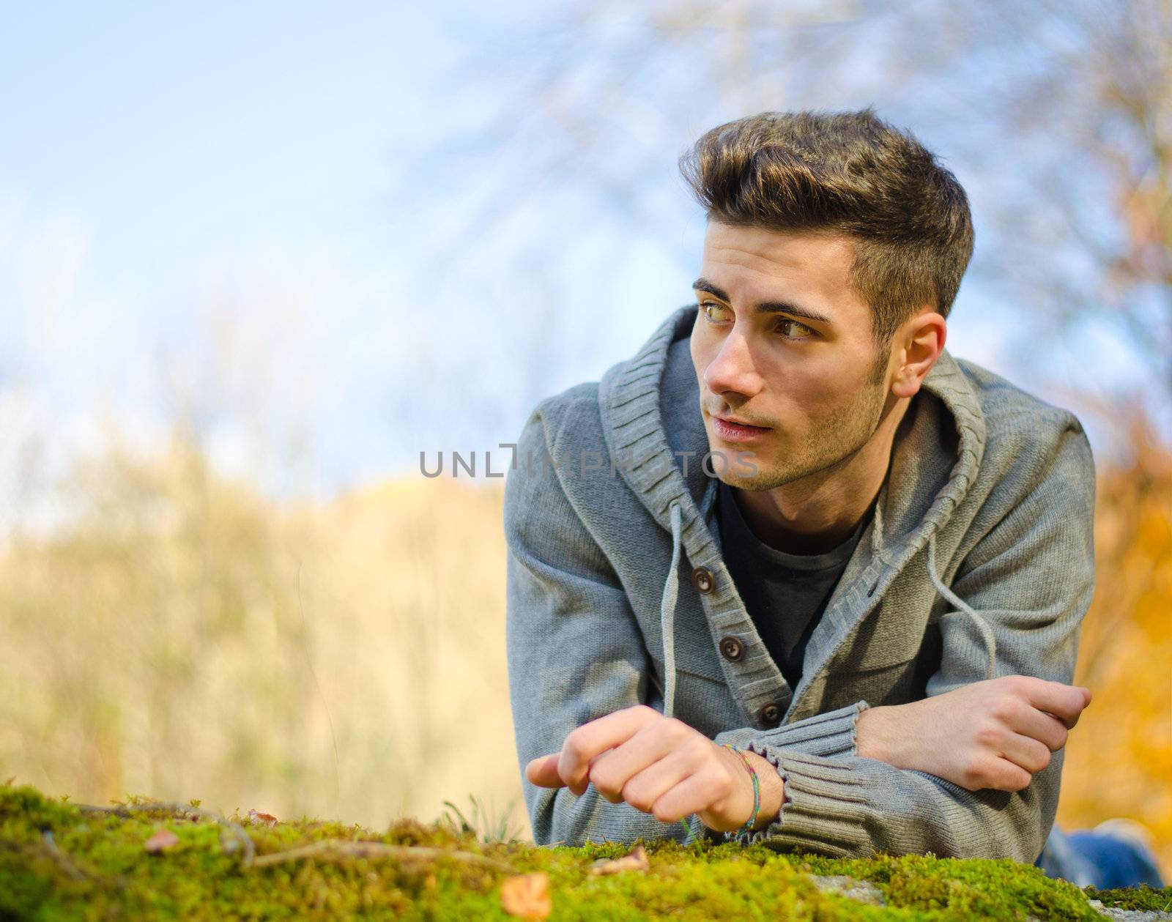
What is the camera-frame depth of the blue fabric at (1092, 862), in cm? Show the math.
Opposite edges: (1035, 862), (1158, 867)
Physical size across the line of sight ~ 10.9 cm
Apparent size = sqrt((1158 - 1035)**2 + (867 - 862)**2) = 123 px
Focal length ~ 3070 px
Depth = focal length * physical size / apparent size = 3070 * 10.9 / 123 = 272.1 cm
